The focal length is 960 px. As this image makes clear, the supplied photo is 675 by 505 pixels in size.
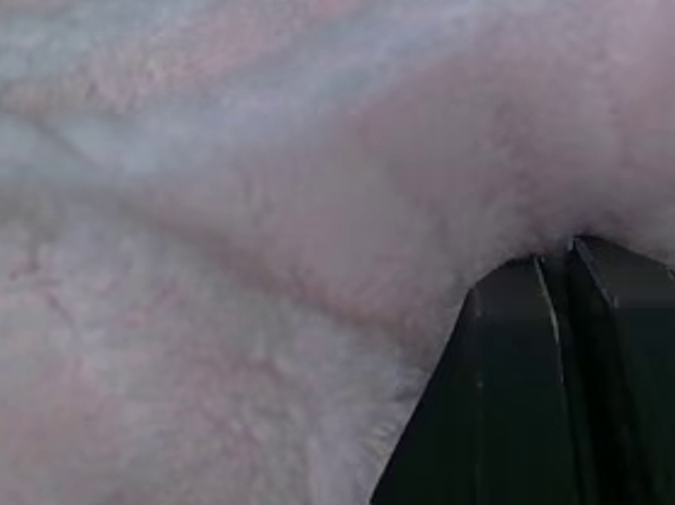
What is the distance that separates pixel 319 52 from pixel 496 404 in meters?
0.044

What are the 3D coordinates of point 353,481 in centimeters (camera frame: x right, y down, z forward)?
(0.1, 1.8, 7.6)

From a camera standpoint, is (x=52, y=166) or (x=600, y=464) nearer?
(x=600, y=464)

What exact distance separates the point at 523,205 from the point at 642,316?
0.073ft

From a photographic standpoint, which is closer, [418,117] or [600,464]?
[600,464]

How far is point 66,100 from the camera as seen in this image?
0.099 metres

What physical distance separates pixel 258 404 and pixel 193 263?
14 mm

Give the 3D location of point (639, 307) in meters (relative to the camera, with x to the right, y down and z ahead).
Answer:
(0.022, 0.004, 0.069)

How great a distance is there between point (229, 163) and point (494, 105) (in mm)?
26

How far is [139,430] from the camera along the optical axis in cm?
8.0

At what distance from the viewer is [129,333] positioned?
83 millimetres

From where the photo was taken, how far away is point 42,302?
83mm

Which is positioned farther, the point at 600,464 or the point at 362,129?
the point at 362,129

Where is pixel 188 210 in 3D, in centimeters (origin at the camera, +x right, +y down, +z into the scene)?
(-1.3, -0.4, 9.0)

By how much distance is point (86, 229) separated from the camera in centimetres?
8.7

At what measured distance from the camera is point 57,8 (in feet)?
0.353

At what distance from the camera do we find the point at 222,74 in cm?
9.8

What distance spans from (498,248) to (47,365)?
4.0 centimetres

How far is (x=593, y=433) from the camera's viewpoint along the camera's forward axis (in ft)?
0.220

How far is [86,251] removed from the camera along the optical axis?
8.5 cm

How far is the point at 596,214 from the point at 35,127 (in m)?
0.054
